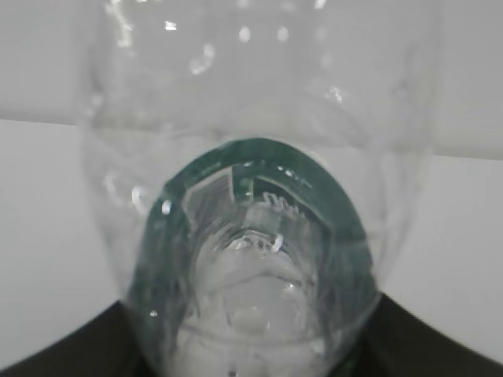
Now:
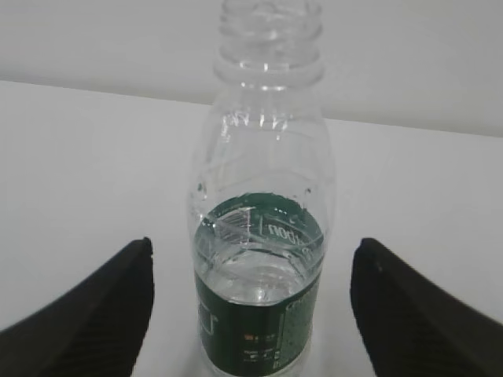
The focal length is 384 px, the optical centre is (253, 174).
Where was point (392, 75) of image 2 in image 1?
[378, 103]
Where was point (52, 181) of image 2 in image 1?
[54, 229]
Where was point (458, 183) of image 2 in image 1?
[445, 211]
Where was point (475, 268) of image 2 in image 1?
[461, 302]
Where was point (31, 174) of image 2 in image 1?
[34, 223]
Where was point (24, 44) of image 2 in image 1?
[20, 84]
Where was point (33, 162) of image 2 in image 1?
[35, 209]
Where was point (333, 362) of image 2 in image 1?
out of view
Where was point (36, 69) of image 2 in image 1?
[32, 107]
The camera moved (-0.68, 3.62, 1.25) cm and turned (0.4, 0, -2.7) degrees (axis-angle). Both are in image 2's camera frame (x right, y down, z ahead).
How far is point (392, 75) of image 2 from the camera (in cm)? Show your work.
In image 1: (378, 103)
Lens distortion: small
Corrected for the turn = (378, 103) rotated by (-0.4, 0, 2.7) degrees = (381, 112)
Parallax in y = 112 - 75 = 37 px
Pixels from centre = 112 - 174 = -62 px
Depth = (focal length * move down - pixels from centre * move ahead) / parallax = (384 * 3.62 - (-62) * 1.25) / 37 = (1390.08 - (-77.5)) / 37 = 1467.58 / 37 = 39.7 cm
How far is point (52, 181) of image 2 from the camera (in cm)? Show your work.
In image 1: (54, 229)
Lens distortion: small
Corrected for the turn = (54, 229) rotated by (-0.4, 0, 2.7) degrees = (51, 222)
Parallax in y = 222 - 181 = 41 px
Pixels from centre = 222 - 174 = 48 px
Depth = (focal length * move down - pixels from centre * move ahead) / parallax = (384 * 3.62 - 48 * 1.25) / 41 = (1390.08 - 60) / 41 = 1330.08 / 41 = 32.4 cm
